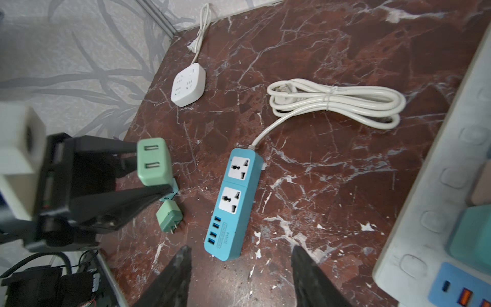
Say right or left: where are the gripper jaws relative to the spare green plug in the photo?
right
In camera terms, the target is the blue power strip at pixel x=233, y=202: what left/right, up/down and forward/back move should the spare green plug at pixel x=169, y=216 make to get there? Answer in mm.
right: 125, up: 43, back: 67
